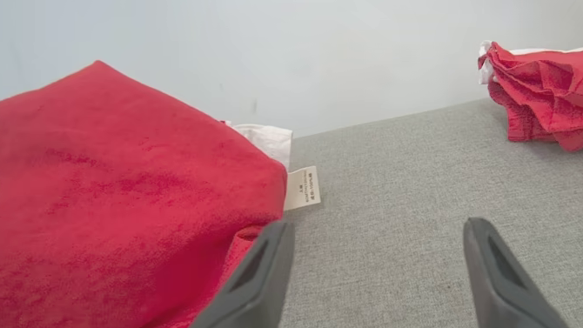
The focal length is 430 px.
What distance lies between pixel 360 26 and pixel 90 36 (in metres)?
0.34

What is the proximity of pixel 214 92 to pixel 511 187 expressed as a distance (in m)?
0.45

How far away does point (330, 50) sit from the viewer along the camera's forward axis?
57.5 centimetres

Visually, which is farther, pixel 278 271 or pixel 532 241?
pixel 532 241

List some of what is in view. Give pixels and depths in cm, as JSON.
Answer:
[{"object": "garment", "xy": [71, 223], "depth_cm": 22.4}]

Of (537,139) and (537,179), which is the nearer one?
(537,179)

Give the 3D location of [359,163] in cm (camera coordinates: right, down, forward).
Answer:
(5.6, -0.2, 34.9)

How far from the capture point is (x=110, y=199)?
233 mm

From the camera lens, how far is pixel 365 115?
0.60 m

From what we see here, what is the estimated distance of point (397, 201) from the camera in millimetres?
279

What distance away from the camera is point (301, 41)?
57.7 cm

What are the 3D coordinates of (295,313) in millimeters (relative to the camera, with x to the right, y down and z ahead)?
(1, 78, 218)

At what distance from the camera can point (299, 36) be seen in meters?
0.57

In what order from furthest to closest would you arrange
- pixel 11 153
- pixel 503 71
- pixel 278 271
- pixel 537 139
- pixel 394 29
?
pixel 394 29
pixel 503 71
pixel 537 139
pixel 11 153
pixel 278 271

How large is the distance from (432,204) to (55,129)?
0.21m

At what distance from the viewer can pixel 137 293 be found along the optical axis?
22.0cm

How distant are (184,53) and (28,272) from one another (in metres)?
0.44

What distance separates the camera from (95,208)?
23.0 centimetres
